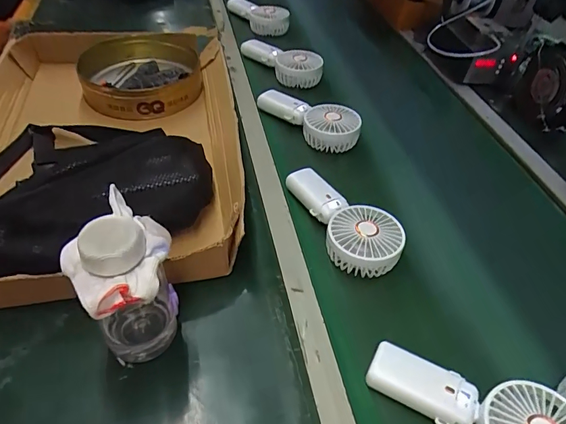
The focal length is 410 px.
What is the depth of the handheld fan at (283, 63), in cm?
82.2
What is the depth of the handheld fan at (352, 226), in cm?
52.9
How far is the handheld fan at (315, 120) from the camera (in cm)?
67.0
